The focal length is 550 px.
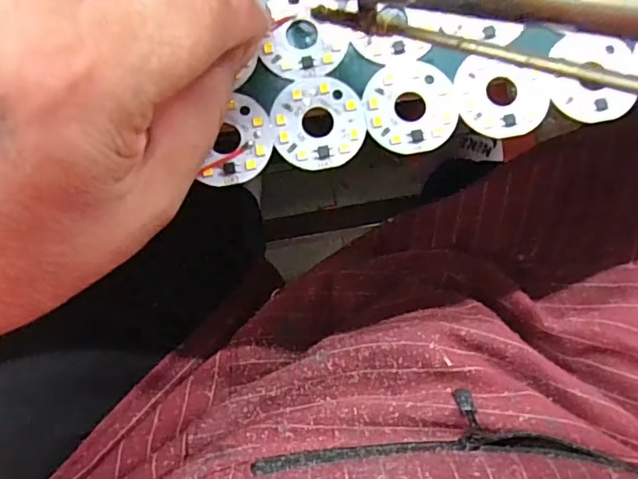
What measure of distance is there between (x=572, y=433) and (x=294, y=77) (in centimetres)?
19.0

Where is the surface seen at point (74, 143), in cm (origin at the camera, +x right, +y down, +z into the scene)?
(-4.9, -1.9, 11.0)

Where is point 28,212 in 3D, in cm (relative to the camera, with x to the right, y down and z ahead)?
(-6.2, -0.6, 11.6)

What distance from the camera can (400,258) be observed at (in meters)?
0.328

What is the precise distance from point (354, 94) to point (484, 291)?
15.7cm

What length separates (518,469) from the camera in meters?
0.196

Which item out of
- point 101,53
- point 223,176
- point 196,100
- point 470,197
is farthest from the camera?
point 470,197

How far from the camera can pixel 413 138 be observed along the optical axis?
0.177 metres

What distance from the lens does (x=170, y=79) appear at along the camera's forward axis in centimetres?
12.1

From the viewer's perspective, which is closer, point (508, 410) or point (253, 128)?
point (253, 128)

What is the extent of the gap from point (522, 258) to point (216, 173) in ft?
0.694

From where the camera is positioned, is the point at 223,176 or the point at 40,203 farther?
the point at 223,176

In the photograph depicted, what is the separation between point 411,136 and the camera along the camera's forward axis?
0.177 m

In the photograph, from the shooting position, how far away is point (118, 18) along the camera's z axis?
11.3 centimetres

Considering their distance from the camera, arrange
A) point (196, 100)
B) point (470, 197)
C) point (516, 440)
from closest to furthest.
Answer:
point (196, 100) < point (516, 440) < point (470, 197)

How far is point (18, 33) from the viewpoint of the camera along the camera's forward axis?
0.100 meters

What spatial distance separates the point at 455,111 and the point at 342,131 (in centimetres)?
3.8

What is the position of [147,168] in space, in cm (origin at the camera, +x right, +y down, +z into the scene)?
(-4.5, -1.9, 14.3)

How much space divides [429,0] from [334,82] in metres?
0.056

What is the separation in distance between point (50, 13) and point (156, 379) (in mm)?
209

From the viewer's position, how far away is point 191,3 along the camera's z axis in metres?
0.124

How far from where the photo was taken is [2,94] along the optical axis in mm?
102

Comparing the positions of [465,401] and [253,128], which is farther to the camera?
[465,401]
